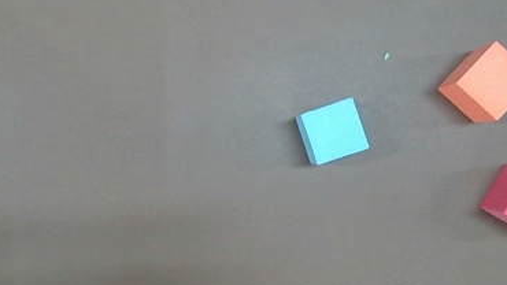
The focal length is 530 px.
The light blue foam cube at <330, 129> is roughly 6.4 cm across.
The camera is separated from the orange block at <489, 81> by 56.1 cm.
